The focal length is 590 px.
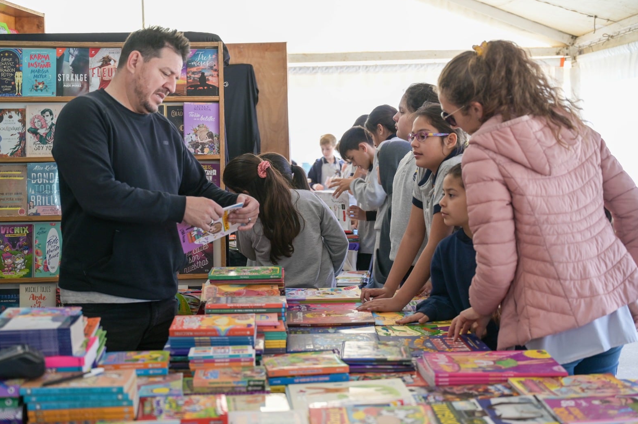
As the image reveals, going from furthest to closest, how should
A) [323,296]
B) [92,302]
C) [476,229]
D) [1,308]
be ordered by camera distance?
1. [1,308]
2. [323,296]
3. [92,302]
4. [476,229]

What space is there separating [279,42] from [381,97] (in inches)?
115

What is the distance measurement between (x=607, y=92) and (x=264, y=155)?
5.62 m

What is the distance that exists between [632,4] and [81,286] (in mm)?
5993

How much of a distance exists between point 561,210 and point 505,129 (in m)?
0.25

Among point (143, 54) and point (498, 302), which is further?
point (143, 54)

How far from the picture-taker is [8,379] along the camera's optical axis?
116 centimetres

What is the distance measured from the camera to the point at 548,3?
6.65 m

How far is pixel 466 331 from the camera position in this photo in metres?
1.75

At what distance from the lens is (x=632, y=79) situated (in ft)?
20.7

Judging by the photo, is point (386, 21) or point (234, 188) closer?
point (234, 188)

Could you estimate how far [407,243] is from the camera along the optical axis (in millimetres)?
2308

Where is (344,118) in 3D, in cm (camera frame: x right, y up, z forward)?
(36, 129, 814)

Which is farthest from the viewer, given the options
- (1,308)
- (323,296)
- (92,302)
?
(1,308)

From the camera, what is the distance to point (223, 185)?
12.2 feet

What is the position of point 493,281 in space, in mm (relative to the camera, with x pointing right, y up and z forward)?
(434, -173, 1465)

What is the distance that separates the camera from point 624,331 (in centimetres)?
152

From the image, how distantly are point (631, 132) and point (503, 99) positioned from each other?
19.8ft

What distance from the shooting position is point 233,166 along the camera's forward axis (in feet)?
8.13

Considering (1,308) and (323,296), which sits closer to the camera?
(323,296)

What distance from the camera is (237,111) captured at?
509 centimetres

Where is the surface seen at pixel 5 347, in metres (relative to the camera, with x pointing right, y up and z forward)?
(-0.63, -0.27, 1.19)

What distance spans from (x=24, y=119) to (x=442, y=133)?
274cm
